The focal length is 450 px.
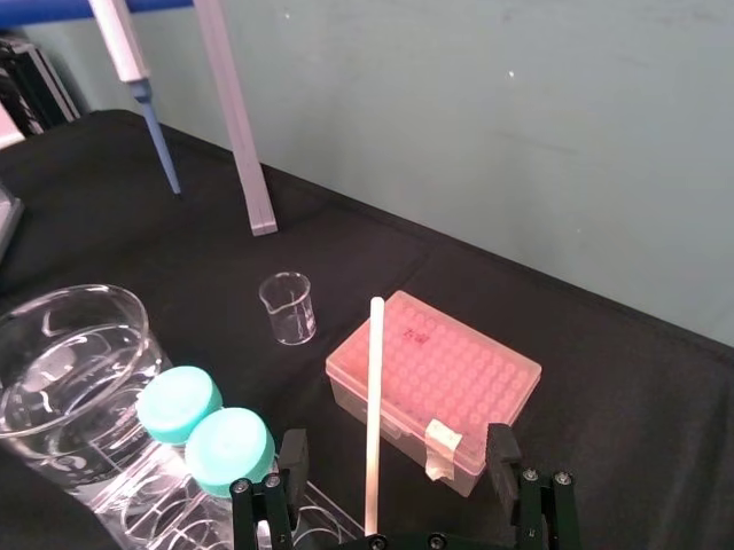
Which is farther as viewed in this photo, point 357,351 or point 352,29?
point 352,29

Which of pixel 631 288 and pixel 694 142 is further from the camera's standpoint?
pixel 631 288

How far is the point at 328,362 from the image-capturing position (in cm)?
29.5

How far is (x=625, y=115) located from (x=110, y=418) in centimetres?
61.2

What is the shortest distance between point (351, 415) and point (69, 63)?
1539mm

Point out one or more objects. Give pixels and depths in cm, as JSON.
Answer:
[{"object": "rod", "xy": [372, 401], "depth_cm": 17.9}]

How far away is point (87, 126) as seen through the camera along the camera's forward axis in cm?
68.5

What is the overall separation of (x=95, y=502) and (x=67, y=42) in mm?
1469

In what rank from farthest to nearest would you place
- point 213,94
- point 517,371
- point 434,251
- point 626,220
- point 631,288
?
1. point 213,94
2. point 631,288
3. point 626,220
4. point 434,251
5. point 517,371

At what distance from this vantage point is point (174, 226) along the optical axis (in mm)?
499

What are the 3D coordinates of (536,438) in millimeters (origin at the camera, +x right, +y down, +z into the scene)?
(114, 108, 311)

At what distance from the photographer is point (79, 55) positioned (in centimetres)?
127.0

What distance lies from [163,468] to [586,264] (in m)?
0.66

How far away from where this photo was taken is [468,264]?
43.5cm

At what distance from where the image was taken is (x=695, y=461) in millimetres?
294

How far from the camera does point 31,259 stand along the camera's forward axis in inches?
18.43

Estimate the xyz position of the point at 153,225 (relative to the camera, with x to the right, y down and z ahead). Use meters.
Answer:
(-0.244, -0.064, 0.503)

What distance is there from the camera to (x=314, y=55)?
775mm
